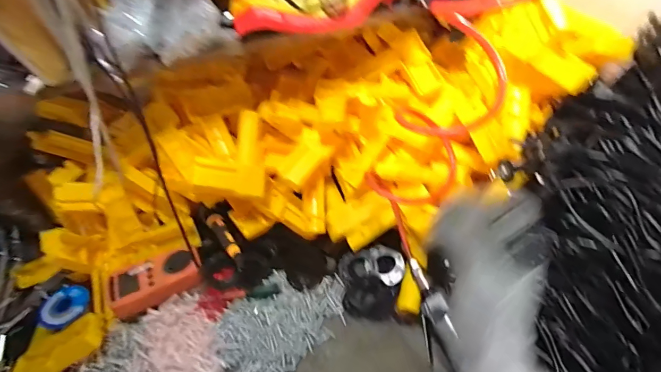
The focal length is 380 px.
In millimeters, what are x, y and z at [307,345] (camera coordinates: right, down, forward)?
(-31, 213, 510)

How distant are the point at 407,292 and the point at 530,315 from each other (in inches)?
10.46

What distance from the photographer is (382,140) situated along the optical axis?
1.951 ft

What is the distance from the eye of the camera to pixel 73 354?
48.6cm

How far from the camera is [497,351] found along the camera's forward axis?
269 mm

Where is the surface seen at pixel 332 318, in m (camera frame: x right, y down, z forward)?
(0.003, 0.187, 0.539)

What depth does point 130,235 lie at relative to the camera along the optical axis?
0.572m

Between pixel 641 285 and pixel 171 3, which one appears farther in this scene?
pixel 171 3

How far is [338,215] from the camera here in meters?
0.617

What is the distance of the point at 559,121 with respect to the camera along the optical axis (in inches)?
19.95

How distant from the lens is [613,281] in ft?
1.477

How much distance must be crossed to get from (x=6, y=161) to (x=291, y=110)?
1.504ft

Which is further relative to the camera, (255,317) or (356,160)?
(356,160)

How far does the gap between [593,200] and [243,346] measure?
472mm

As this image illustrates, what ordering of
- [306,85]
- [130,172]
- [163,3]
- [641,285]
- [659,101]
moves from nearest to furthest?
[641,285] → [659,101] → [163,3] → [130,172] → [306,85]

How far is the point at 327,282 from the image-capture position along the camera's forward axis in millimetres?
576

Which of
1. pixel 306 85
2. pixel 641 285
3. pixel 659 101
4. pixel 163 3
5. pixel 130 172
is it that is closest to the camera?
pixel 641 285

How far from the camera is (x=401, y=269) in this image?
0.575 m

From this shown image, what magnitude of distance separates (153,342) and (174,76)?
0.436 m

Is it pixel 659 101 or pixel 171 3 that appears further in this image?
pixel 171 3

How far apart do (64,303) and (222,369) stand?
0.770 ft

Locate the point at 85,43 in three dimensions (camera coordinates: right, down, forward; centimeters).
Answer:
(-28.6, -16.7, 44.6)

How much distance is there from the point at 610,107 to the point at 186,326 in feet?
2.079
